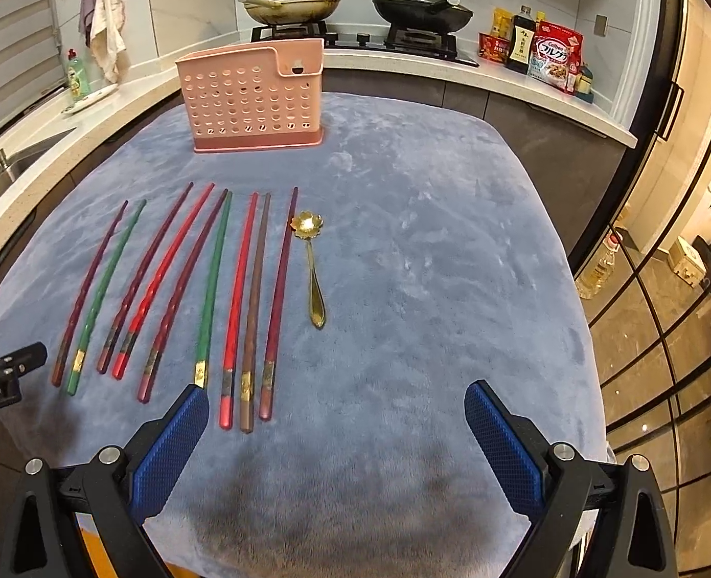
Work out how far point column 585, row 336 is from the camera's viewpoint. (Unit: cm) 23.4
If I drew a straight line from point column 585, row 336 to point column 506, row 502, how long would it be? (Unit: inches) 6.6
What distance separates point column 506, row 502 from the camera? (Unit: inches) 6.0
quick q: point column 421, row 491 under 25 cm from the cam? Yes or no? Yes
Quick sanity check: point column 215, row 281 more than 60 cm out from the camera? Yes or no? No
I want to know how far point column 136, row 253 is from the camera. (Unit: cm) 25.8
